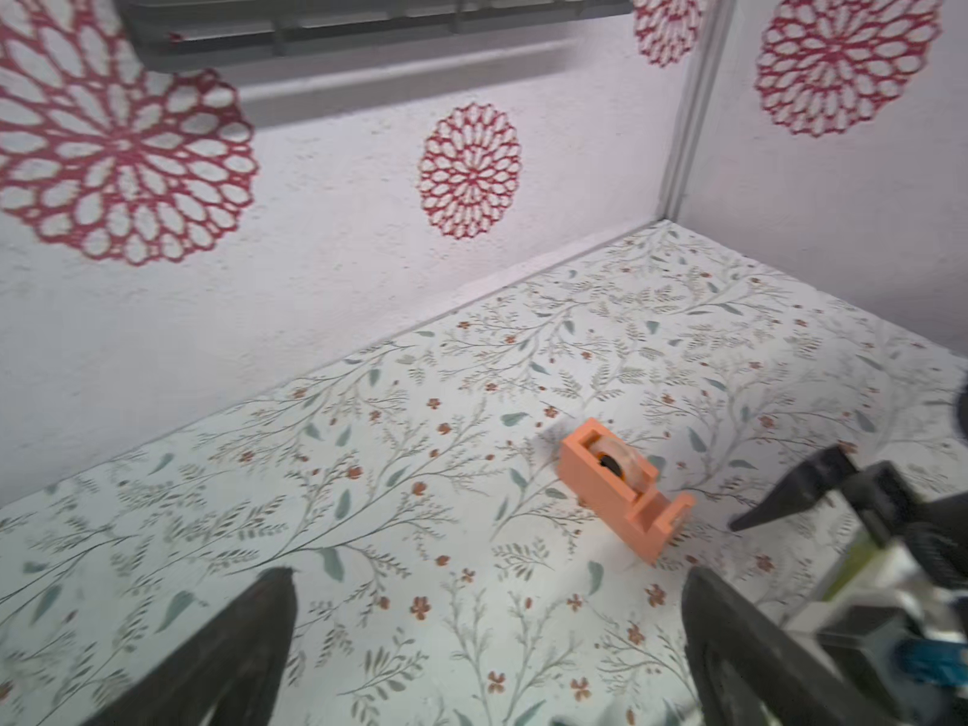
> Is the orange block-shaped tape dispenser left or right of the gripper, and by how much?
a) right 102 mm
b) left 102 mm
a
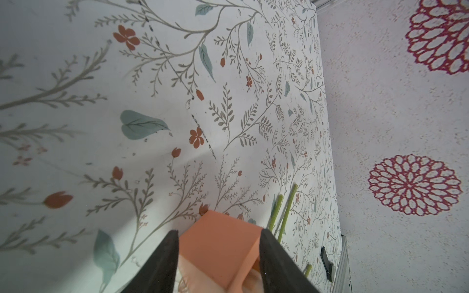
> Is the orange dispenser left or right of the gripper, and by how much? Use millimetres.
right 2 mm
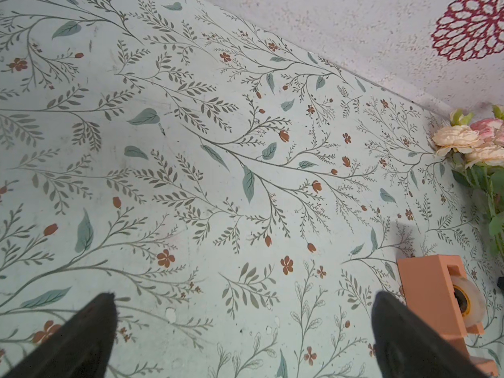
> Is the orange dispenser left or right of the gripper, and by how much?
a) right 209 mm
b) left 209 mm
a
